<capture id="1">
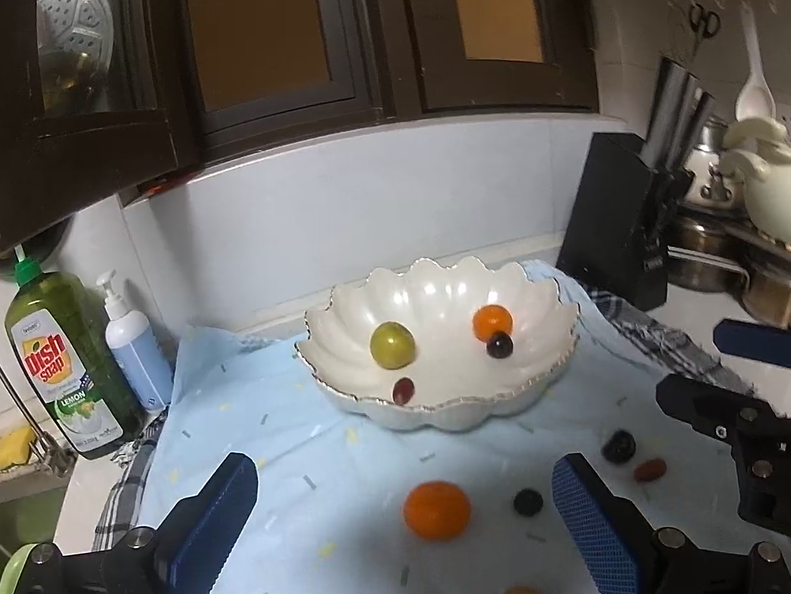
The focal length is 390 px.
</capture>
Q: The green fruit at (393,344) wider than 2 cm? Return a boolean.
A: true
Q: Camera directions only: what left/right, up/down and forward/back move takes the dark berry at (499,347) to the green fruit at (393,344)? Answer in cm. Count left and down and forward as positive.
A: 11.0, -0.3, -0.1
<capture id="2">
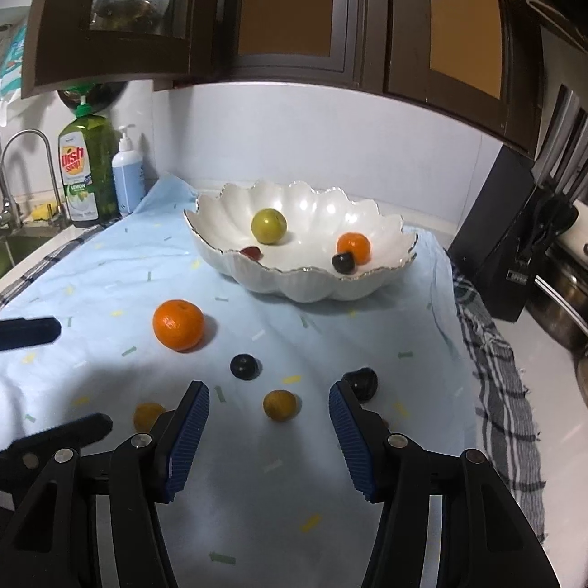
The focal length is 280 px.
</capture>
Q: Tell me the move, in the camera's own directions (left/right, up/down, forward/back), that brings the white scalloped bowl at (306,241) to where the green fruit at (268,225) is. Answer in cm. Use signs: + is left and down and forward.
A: 5.4, -1.1, -4.1
